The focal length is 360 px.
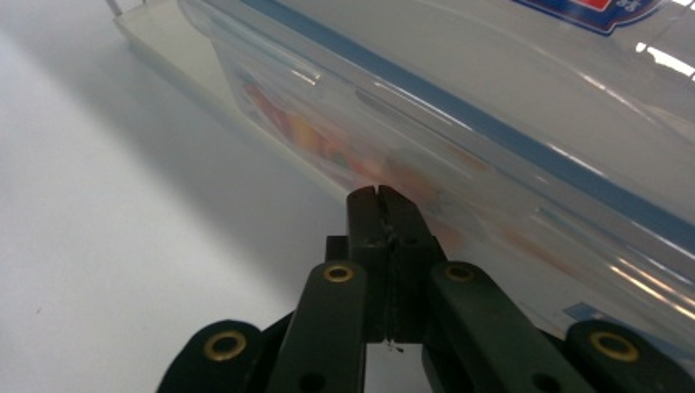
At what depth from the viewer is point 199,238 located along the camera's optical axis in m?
0.147

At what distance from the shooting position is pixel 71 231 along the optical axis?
0.148 m

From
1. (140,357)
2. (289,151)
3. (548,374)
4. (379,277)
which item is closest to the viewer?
(548,374)

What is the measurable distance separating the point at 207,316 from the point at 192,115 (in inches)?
3.96

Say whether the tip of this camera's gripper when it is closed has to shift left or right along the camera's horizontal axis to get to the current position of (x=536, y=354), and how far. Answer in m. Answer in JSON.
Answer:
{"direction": "right", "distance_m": 0.019}

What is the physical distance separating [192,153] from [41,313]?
8.4 cm

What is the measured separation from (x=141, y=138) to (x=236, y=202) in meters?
0.062

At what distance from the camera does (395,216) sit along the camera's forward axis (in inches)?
3.44

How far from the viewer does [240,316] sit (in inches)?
5.20

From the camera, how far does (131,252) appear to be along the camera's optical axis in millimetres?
144

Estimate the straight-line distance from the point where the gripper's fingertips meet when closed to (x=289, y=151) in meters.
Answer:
0.072

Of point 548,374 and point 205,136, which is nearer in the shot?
point 548,374

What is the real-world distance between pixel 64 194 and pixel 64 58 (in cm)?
9.3

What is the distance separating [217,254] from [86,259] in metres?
0.053

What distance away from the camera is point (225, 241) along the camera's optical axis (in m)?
0.146

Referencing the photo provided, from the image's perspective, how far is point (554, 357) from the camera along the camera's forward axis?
0.051 m

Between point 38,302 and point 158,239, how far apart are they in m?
0.046

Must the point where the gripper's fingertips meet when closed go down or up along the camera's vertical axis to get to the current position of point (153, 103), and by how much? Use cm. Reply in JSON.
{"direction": "up", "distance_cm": 5.4}

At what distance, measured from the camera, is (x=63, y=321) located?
0.131 metres

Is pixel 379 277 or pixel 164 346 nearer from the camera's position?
pixel 379 277

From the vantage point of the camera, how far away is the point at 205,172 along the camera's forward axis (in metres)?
0.162

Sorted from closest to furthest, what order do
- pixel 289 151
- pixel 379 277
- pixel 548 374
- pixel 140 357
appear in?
1. pixel 548 374
2. pixel 379 277
3. pixel 140 357
4. pixel 289 151

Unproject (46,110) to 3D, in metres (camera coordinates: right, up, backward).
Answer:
(-0.153, 0.044, -0.180)

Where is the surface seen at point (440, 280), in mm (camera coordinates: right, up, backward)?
(18, -16, -69)

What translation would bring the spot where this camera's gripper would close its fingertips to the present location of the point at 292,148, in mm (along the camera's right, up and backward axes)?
(-34, 29, -54)

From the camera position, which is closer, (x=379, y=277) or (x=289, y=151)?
(x=379, y=277)

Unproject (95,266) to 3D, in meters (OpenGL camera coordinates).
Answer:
(-0.100, -0.028, -0.141)
